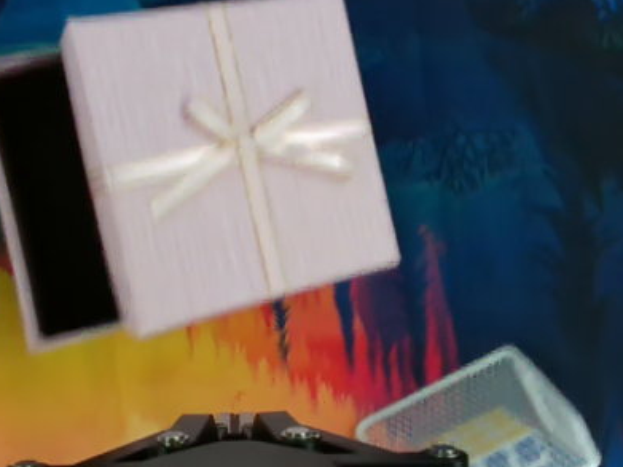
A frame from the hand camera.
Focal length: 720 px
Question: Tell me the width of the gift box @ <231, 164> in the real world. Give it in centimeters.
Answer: 15.1

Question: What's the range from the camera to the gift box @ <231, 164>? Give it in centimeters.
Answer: 36.4

